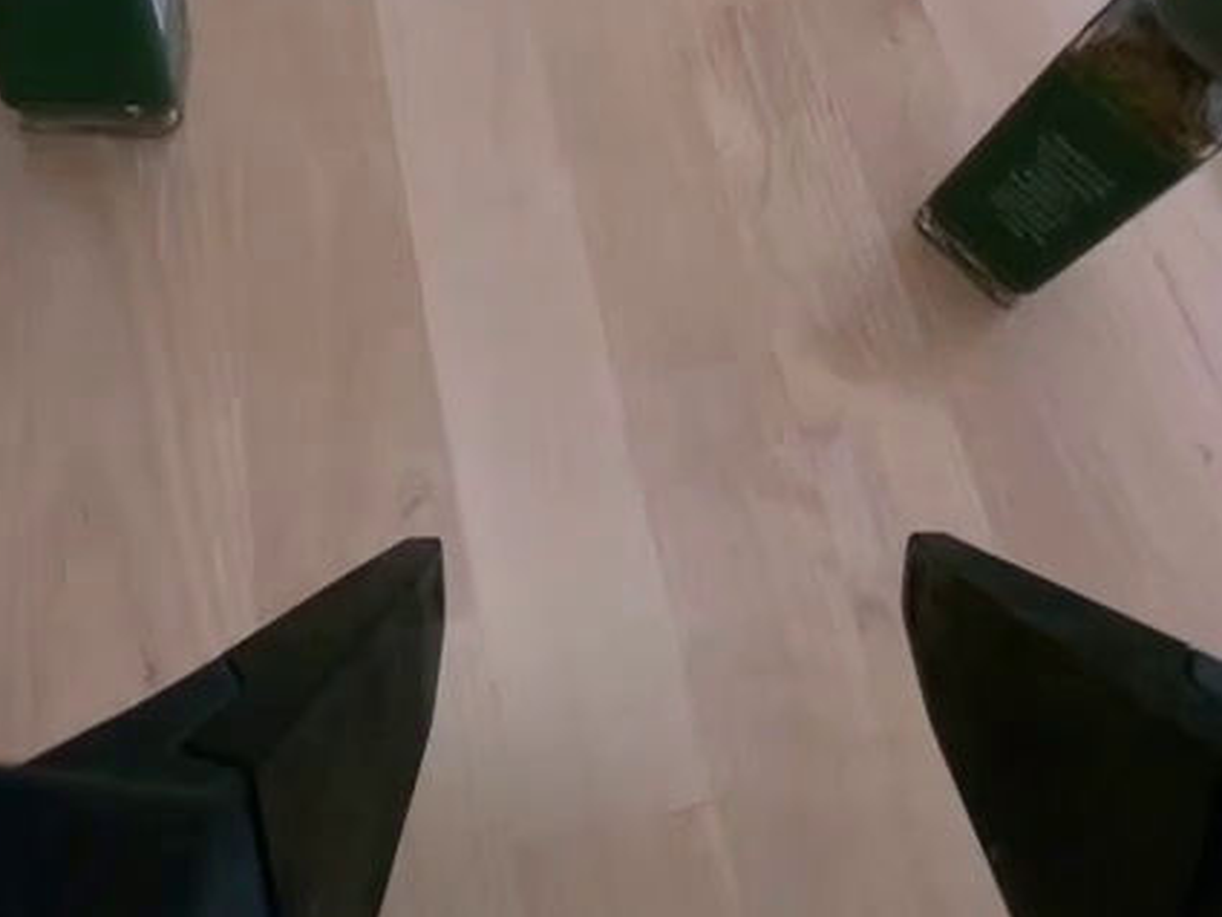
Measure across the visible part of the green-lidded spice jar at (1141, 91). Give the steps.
Actual size ≈ 4.0 cm
Endpoints: (1083, 33), (1208, 157)
Size in the image = √((1208 − 1083)² + (157 − 33)²) = 176 px
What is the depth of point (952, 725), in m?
0.09
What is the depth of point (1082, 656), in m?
0.07
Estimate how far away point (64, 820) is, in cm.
4.2
